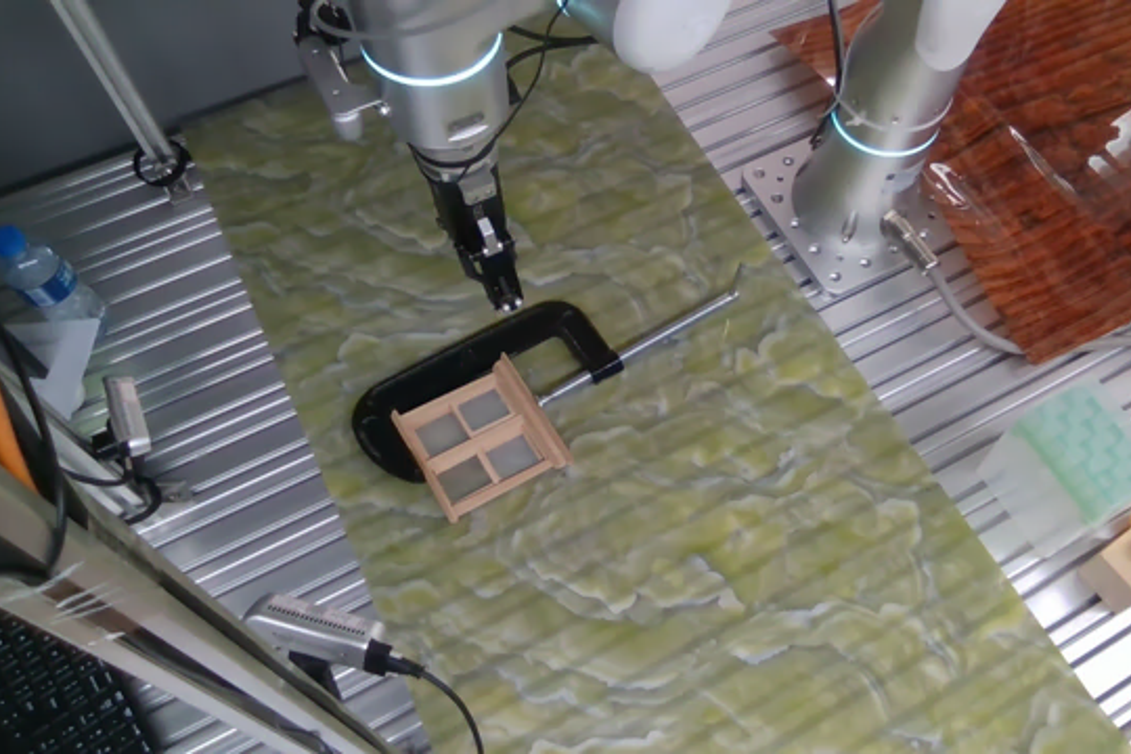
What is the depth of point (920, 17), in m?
0.907
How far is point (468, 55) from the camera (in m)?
0.671
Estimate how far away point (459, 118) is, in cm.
71.5
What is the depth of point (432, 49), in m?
0.652
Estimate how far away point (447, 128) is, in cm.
72.1
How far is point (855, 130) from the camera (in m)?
1.077
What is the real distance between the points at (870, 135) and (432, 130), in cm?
54.0
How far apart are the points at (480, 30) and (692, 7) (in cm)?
14.9
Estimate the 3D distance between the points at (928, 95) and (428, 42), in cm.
57.2
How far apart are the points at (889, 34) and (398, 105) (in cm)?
51.2
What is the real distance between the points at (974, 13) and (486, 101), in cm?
49.0
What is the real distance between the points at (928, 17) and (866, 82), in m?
0.127
